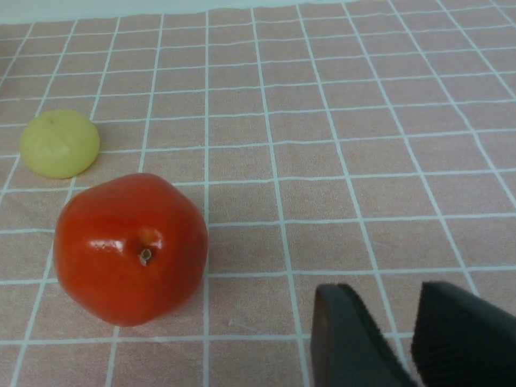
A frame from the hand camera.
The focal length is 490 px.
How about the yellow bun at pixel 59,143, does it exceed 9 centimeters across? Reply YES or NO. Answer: NO
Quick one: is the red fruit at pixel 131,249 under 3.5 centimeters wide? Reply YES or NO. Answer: NO
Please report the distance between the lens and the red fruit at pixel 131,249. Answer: Approximately 21.7 centimeters
